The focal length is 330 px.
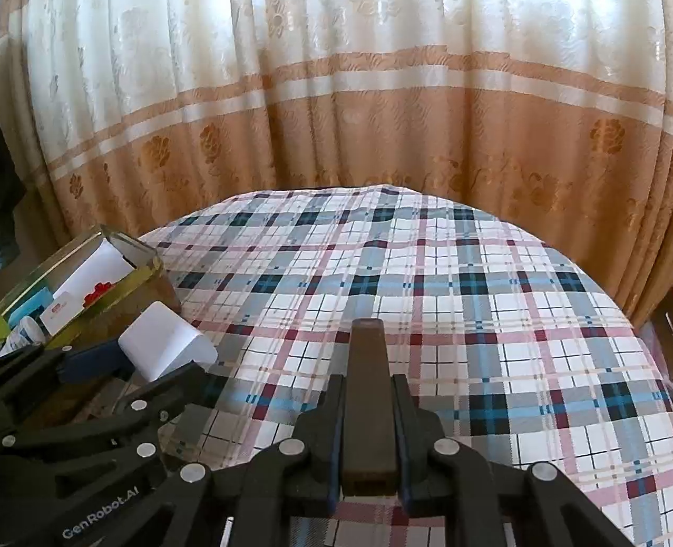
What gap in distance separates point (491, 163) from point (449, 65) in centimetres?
18.0

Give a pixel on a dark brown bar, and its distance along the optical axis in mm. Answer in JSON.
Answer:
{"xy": [369, 401], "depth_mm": 99}

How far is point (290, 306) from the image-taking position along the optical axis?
0.782 feet

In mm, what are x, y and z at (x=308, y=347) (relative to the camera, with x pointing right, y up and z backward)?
(-19, -47, -203)

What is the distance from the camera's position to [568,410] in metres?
0.13

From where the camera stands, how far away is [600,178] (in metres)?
0.48

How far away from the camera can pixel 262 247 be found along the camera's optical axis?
0.32 meters

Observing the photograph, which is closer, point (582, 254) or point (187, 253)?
point (187, 253)

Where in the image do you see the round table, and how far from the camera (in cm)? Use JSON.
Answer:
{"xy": [466, 306], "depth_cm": 20.8}

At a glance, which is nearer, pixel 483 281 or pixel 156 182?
pixel 483 281

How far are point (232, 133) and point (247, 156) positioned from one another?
60 mm

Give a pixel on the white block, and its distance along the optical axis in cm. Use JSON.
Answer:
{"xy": [166, 341], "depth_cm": 14.9}

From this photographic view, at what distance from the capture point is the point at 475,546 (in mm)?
38

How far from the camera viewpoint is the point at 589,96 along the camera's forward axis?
387 millimetres

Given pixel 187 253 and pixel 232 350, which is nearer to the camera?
pixel 232 350

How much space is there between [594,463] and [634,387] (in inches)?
2.44

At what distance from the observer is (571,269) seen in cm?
21.5

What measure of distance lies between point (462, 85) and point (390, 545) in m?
0.57

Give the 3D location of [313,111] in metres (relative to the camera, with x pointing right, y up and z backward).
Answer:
(-0.043, 0.280, -0.510)

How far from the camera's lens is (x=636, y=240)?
42.8 centimetres
